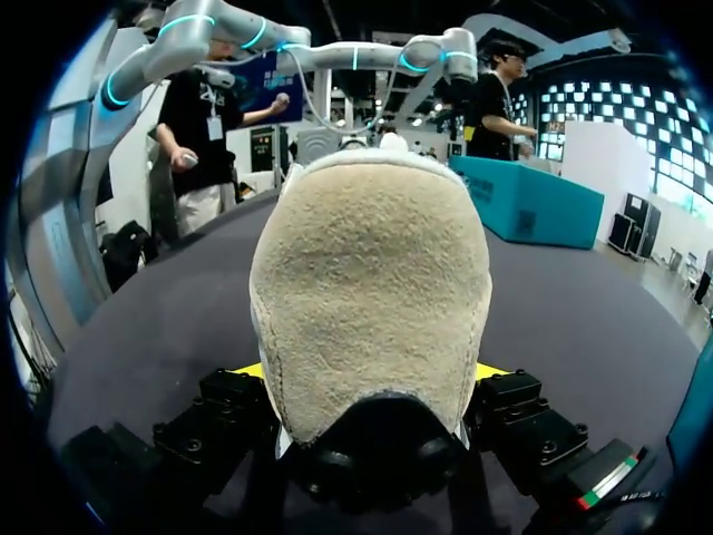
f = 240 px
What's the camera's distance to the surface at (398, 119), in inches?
About 217.6 in
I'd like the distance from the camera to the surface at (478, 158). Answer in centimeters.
About 44.0 cm
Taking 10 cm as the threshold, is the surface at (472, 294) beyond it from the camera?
No
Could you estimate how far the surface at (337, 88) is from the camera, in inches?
About 200.0 in
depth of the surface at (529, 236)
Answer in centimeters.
About 36.3 cm
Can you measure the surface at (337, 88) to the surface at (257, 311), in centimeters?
About 733.6 cm
